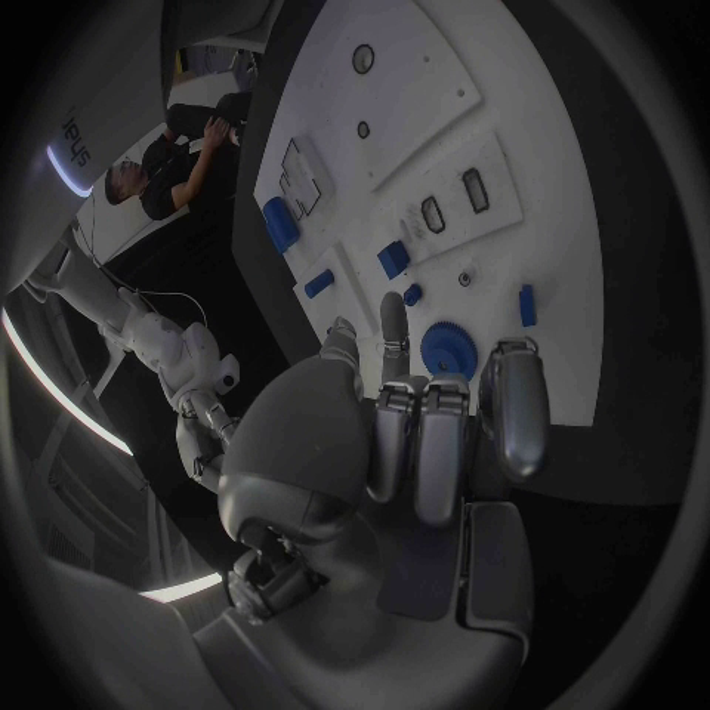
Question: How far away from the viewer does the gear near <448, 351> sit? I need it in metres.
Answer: It's 0.184 m away.

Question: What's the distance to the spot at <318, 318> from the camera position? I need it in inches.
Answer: The camera is 13.1 in from the spot at <318, 318>.

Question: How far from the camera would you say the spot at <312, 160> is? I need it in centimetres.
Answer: Roughly 17.8 cm from the viewpoint.

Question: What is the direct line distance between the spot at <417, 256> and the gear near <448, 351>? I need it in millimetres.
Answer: Close to 77 mm.

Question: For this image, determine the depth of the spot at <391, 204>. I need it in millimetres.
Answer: 156 mm or so.

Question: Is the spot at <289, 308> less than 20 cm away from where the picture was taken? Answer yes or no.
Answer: no

